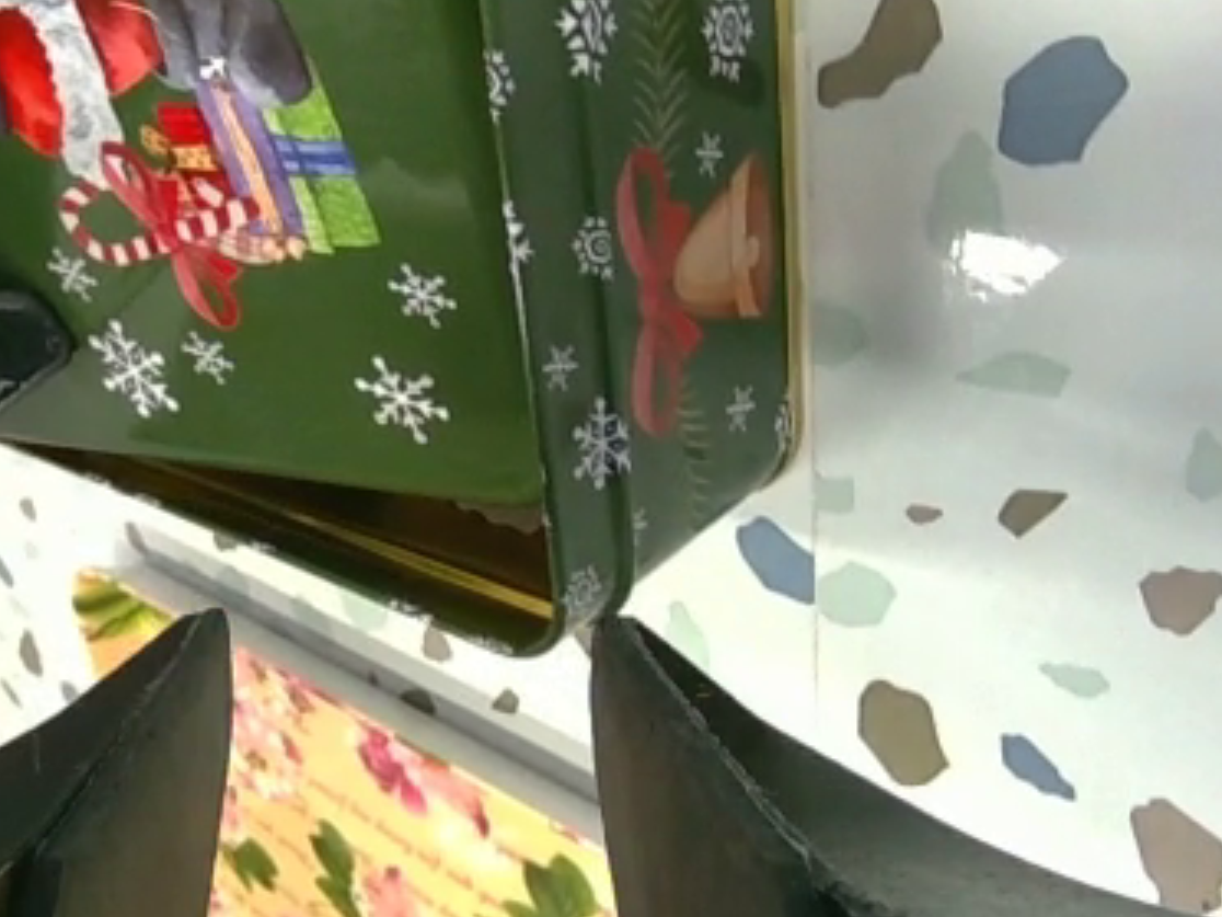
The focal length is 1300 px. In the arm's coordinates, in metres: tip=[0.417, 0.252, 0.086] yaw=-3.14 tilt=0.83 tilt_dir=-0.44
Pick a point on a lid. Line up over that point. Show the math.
Lid: pixel (103, 11)
Going straight down, the gripper lands at: (758, 425)
Offset right in the image ≈ -0.059 m
Offset up in the image ≈ 0.061 m
Image right, in the arm's axes = (cos(yaw), sin(yaw)) = (cos(-3.14), sin(-3.14)) = (-1.000, -0.002)
Image up, in the arm's axes = (-sin(yaw), cos(yaw)) = (0.002, -1.000)
Move = offset right × image right + offset up × image up = -0.059 × (-1.000, -0.002) + 0.061 × (0.002, -1.000) = (0.059, -0.061) m
Goal = tip + move = (0.417, 0.252) + (0.059, -0.061) = (0.476, 0.191) m
Distance to move = √(0.059² + (-0.061)²) = 0.085 m
Lined up to begin with (within 0.02 m)? 0.085 ≥ 0.02, so no
